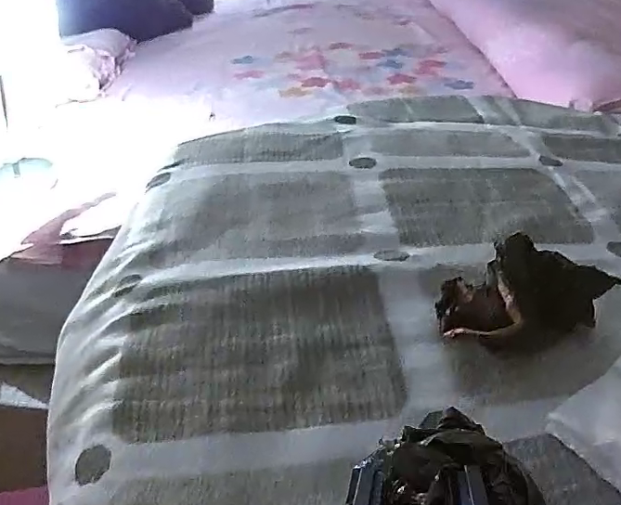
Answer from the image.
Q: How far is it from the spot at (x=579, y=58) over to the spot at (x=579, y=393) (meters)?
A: 0.689
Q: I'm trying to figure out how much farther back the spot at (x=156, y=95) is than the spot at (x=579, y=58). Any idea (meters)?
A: 0.224
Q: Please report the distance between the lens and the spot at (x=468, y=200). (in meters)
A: 0.315
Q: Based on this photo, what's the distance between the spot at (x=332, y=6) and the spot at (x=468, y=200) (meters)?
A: 1.370
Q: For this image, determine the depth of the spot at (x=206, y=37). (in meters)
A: 1.289
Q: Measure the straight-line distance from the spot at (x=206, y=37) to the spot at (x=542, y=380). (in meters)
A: 1.269
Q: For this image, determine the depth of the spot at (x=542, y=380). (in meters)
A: 0.205
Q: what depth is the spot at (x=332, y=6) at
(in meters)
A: 1.514
